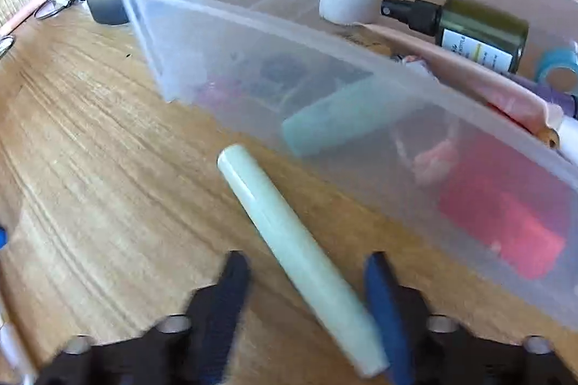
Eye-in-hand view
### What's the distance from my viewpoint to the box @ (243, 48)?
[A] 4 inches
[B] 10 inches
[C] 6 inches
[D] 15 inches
[A] 4 inches

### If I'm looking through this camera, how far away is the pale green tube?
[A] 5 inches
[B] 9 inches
[A] 5 inches

